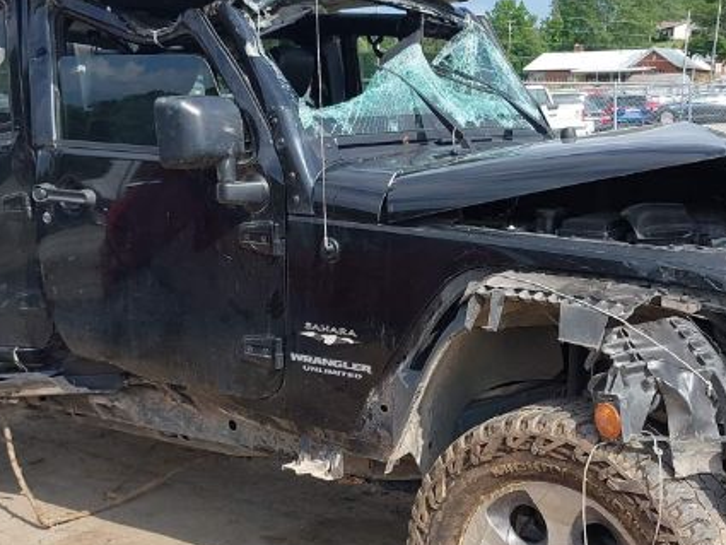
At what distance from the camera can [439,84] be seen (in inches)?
191

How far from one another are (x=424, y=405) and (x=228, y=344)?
784 millimetres

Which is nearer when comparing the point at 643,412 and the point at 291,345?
the point at 643,412

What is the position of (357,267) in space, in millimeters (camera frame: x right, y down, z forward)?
(-16, -16, 3777)

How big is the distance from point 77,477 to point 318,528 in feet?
4.74

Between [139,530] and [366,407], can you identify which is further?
[139,530]

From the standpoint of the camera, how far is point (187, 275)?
4.19m

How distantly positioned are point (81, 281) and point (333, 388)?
1216mm

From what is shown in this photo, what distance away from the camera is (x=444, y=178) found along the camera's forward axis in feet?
12.1

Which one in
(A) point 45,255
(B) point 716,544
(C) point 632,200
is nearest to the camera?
(B) point 716,544

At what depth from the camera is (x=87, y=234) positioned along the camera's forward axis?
446 cm

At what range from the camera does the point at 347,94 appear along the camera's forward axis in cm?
474

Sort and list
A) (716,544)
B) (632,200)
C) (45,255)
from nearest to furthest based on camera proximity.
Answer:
(716,544) < (632,200) < (45,255)

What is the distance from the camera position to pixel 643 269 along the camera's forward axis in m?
3.30

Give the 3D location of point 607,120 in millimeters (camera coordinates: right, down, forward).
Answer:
(5285, -3283, 25792)

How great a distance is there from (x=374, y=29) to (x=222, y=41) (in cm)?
104

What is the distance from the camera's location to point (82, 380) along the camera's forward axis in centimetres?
477

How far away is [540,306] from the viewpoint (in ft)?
11.2

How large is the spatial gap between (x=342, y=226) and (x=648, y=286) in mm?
1016

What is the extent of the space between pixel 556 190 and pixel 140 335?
1673 millimetres

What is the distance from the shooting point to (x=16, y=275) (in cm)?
481

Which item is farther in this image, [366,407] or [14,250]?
[14,250]

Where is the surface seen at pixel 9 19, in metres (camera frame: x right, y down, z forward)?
(-1.41, -1.01, 4.78)
